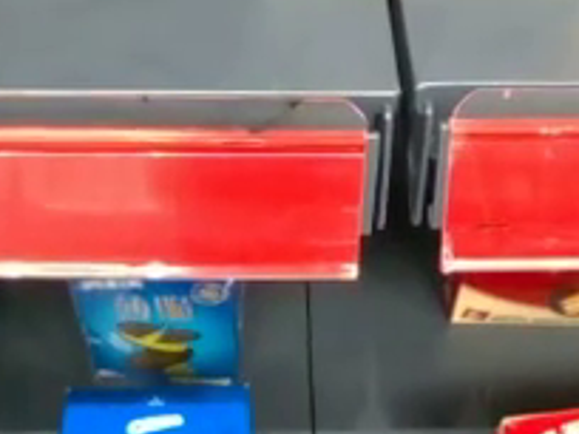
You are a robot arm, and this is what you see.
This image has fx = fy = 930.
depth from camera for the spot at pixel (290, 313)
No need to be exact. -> 67 centimeters
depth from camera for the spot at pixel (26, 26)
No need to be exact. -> 24 centimeters
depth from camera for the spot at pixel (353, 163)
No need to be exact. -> 23 centimeters
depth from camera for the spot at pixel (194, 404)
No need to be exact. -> 49 centimeters
